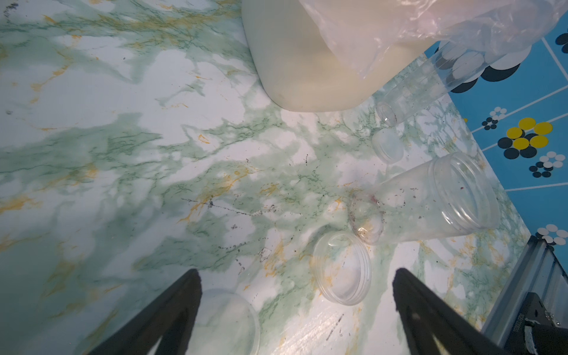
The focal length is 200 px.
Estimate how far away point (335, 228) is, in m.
0.23
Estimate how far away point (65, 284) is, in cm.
12.5
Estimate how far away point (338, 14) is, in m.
0.12
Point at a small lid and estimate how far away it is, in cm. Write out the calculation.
Pixel: (387, 144)
Opposite edges: (380, 130), (395, 162)
Span in the image = sqrt((395 - 380)^2 + (162 - 130)^2) = 35 px
Physical span: about 5.4 cm
Distance from the camera = focal length * physical span / span in the image = 200 * 5.4 / 35 = 30.9 cm
